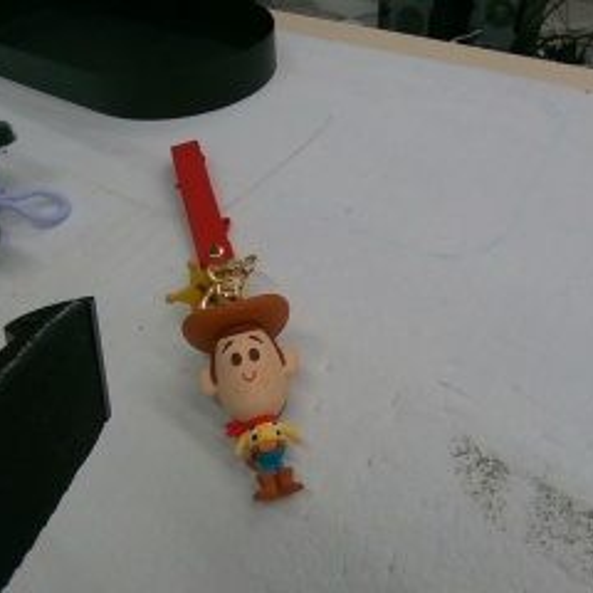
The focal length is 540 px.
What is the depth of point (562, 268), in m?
0.237
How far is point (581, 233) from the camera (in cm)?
25.3
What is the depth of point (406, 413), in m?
0.190
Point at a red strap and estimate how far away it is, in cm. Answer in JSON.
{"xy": [208, 228], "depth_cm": 25.7}
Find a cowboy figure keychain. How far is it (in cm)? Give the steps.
Pixel: (235, 324)
Edge pixels: (185, 337), (285, 301)
Size in pixels = √((285 − 185)² + (337 − 301)²) = 106 px
Real size ≈ 3.8 cm
Depth = focal length × real size ÷ size in pixels = 540 × 3.8 ÷ 106 = 19.4 cm
